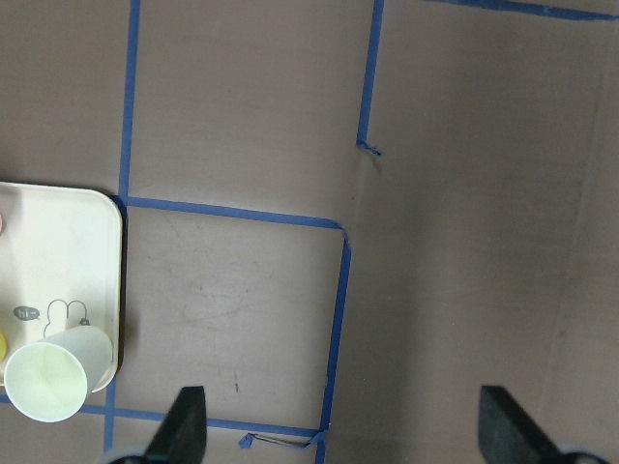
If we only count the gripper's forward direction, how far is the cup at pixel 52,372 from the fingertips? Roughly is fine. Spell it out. thirty centimetres
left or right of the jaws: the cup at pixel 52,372 left
